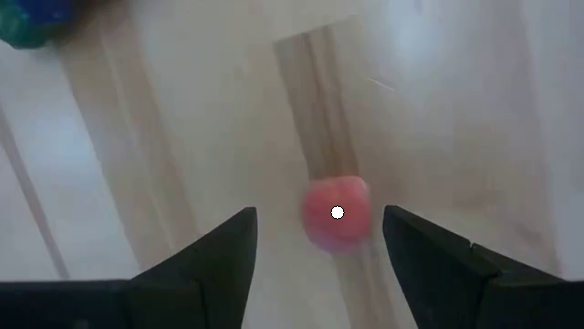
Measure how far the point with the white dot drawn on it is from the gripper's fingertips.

14 millimetres

